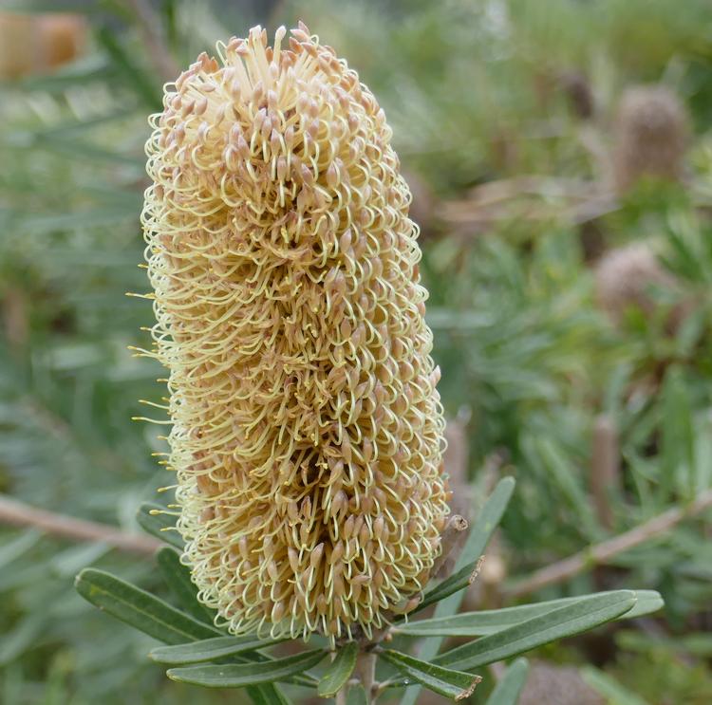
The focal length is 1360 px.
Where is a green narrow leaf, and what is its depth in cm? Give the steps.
Location: (514, 617)
Edges: (394, 632), (662, 598)
Size in the image = sqrt((662 - 394)^2 + (632 - 598)^2) = 270 px
True size ≈ 4.4 cm
Distance = focal length * true size / size in the image = 1360 * 4.4 / 270 = 22.2 cm
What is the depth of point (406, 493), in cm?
21.9
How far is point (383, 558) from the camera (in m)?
0.21
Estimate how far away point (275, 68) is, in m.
0.20
